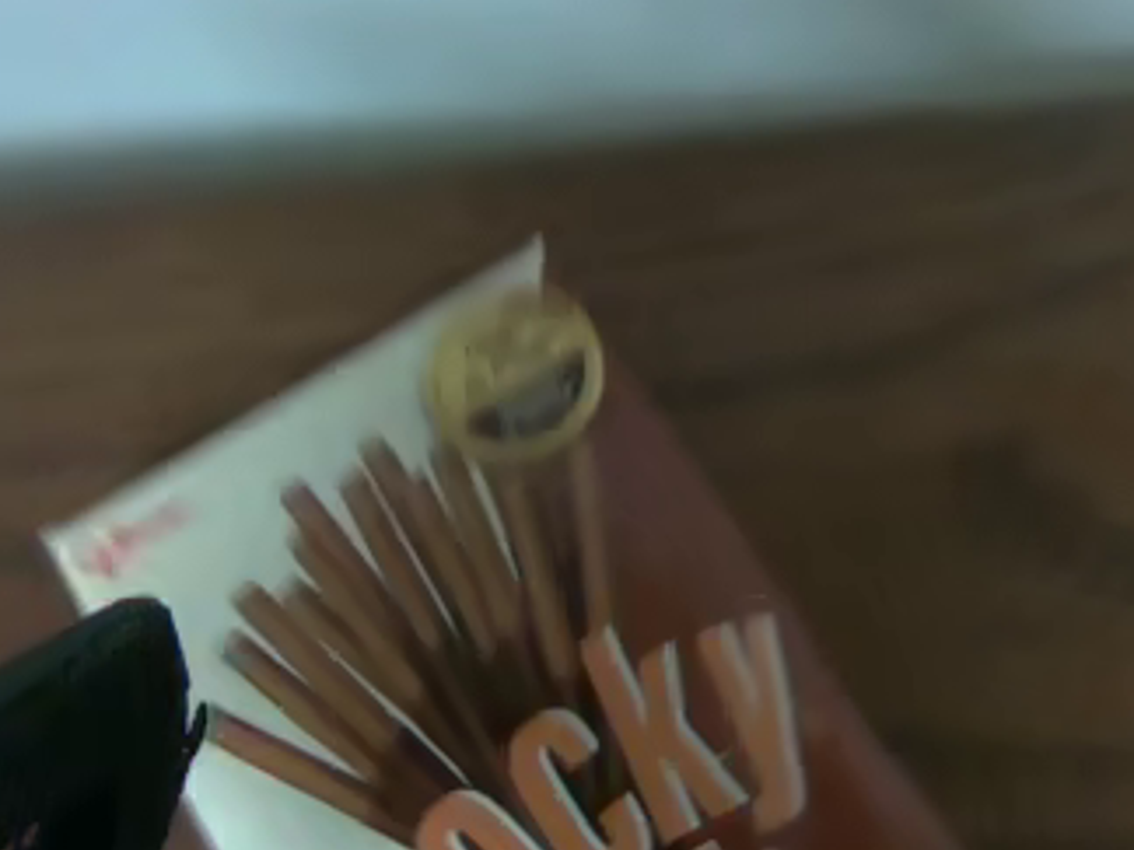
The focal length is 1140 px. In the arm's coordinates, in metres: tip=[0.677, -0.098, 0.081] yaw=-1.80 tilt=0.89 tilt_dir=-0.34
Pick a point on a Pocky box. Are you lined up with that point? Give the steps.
Pocky box: pixel (554, 697)
Going straight down, the gripper lands at: (662, 729)
Gap right in the picture ≈ -0.014 m
Gap up in the picture ≈ 0.003 m
Picture right, in the arm's axes = (cos(yaw), sin(yaw)) = (cos(-1.80), sin(-1.80)) = (-0.227, -0.974)
Picture up, in the arm's axes = (-sin(yaw), cos(yaw)) = (0.974, -0.227)
Move = gap right * picture right + gap up * picture up = -0.014 * (-0.227, -0.974) + 0.003 * (0.974, -0.227) = (0.006, 0.013) m
New position = tip + move = (0.677, -0.098) + (0.006, 0.013) = (0.683, -0.085) m
Distance to move = sqrt(0.006^2 + 0.013^2) = 0.014 m
Lined up (within 0.02 m)? 0.014 < 0.02, so yes
